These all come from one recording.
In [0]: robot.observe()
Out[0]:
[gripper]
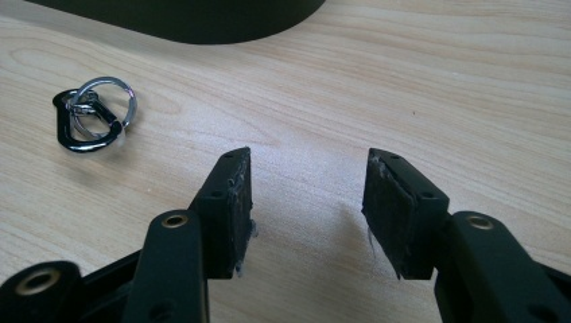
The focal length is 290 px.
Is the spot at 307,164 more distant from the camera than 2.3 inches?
yes
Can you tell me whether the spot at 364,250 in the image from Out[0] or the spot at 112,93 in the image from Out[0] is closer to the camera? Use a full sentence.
Between the spot at 364,250 in the image from Out[0] and the spot at 112,93 in the image from Out[0], the one that comes first in depth is the spot at 364,250 in the image from Out[0].
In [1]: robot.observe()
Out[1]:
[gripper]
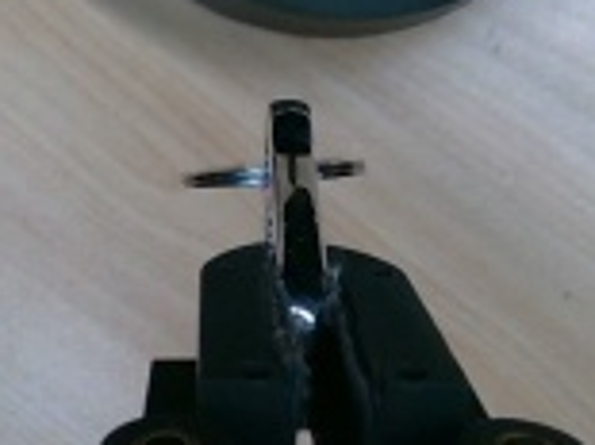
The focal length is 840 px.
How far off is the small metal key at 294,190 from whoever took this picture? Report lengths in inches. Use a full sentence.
Looking through the camera, the small metal key at 294,190 is about 4.3 inches away.
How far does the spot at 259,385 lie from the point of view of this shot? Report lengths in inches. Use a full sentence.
The spot at 259,385 has a depth from the camera of 3.1 inches.
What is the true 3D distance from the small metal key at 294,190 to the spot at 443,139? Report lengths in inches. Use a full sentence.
The small metal key at 294,190 and the spot at 443,139 sit about 5.1 inches from each other.
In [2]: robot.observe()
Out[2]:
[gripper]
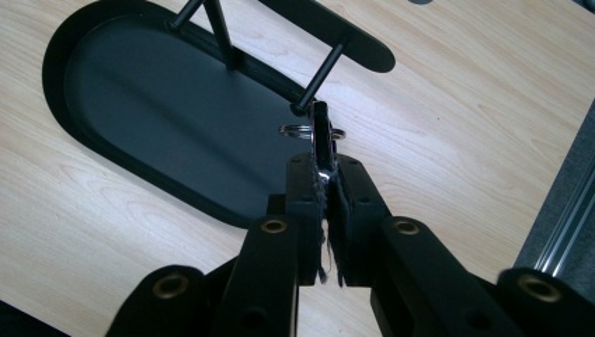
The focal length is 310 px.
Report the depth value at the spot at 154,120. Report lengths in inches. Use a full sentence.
The depth of the spot at 154,120 is 12.4 inches.
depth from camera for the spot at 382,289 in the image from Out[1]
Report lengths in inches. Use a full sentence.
The spot at 382,289 in the image from Out[1] sits 3.9 inches from the camera.
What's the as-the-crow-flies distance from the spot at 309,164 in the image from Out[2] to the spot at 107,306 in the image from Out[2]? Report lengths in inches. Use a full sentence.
The direct distance between the spot at 309,164 in the image from Out[2] and the spot at 107,306 in the image from Out[2] works out to 12.4 inches.
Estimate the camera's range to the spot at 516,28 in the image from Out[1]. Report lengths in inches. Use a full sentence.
From the look of it, the spot at 516,28 in the image from Out[1] is 9.1 inches from the camera.
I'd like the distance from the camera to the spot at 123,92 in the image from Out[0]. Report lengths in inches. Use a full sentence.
The spot at 123,92 in the image from Out[0] sits 5.6 inches from the camera.
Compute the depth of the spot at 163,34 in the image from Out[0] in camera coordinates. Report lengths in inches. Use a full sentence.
The spot at 163,34 in the image from Out[0] has a depth from the camera of 6.2 inches.
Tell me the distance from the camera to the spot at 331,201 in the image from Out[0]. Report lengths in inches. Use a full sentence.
The range from the camera to the spot at 331,201 in the image from Out[0] is 4.7 inches.
